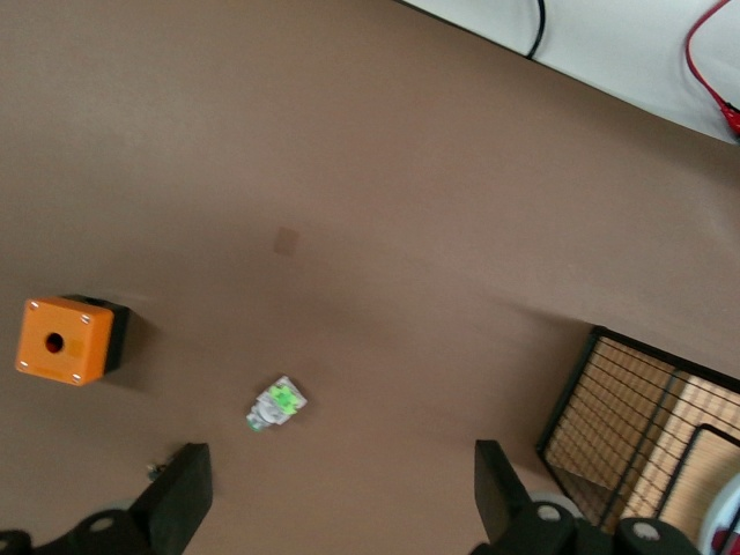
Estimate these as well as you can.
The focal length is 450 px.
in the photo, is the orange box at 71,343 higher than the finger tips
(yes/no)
yes
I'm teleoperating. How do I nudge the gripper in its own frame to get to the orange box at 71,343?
left: 11.9 inches, down: 1.1 inches, forward: 11.5 inches
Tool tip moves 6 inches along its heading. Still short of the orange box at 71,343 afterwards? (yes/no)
yes
